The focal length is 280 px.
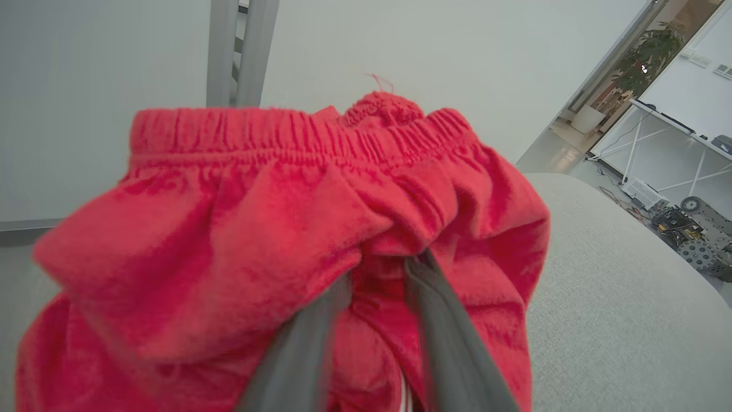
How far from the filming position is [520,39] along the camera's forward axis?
652 mm

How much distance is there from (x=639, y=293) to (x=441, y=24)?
1.801 ft

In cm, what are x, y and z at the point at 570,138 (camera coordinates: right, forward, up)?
(280.9, 377.2, 90.7)

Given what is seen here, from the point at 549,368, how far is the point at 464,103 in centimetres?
65.2

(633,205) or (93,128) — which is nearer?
(93,128)

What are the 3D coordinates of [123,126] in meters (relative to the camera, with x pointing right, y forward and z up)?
(-0.359, 0.403, 0.117)

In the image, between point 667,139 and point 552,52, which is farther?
point 667,139

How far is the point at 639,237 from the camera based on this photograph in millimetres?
569

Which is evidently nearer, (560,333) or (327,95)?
(560,333)

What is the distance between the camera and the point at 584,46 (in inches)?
30.93

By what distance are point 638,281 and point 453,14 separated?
0.551 metres

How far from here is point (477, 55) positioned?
2.063ft

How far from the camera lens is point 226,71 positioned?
0.423 meters

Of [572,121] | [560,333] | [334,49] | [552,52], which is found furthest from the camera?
[572,121]

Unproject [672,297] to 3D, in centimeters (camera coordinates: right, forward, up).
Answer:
(47.5, 40.8, -14.3)

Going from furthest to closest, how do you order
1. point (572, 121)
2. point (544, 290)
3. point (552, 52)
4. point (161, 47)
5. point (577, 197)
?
1. point (572, 121)
2. point (552, 52)
3. point (577, 197)
4. point (161, 47)
5. point (544, 290)

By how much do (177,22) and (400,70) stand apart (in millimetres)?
382

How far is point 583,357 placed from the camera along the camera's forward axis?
23.7cm

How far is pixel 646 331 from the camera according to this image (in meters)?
0.308

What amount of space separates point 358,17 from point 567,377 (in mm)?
536

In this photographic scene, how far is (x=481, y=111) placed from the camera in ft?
2.560

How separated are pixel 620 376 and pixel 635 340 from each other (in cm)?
8.0

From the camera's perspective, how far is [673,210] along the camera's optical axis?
2.182 m
